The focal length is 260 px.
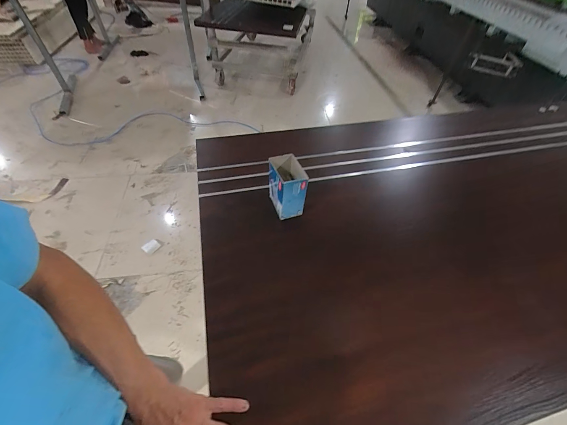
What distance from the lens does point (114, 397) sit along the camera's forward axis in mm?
333

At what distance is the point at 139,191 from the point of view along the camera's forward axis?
1849 millimetres

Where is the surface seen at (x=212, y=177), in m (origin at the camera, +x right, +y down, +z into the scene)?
(-0.195, -0.096, 0.707)

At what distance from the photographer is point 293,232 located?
610mm

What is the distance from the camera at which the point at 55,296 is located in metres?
0.313

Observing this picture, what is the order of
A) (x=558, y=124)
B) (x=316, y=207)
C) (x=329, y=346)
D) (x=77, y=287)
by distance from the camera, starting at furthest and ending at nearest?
1. (x=558, y=124)
2. (x=316, y=207)
3. (x=329, y=346)
4. (x=77, y=287)

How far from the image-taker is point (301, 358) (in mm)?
434

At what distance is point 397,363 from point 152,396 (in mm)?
382

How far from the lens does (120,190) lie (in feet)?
6.215

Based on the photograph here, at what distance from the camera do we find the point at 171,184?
189.0cm

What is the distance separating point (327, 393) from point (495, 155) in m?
0.941

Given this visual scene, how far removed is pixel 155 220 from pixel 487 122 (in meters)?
1.806

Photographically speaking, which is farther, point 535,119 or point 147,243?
point 147,243

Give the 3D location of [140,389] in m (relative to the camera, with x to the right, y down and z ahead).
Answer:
(-0.199, 0.245, 0.357)

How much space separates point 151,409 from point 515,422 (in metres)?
0.535

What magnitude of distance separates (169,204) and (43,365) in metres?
1.612

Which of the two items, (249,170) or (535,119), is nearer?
(249,170)

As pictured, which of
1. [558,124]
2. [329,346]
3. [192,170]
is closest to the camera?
[329,346]

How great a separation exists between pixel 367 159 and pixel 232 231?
0.469 m

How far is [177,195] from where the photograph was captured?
5.934 ft

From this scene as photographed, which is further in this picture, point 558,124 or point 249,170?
point 558,124

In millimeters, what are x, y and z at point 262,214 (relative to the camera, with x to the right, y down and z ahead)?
(-52, 6, 643)

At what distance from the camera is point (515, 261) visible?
0.586 m
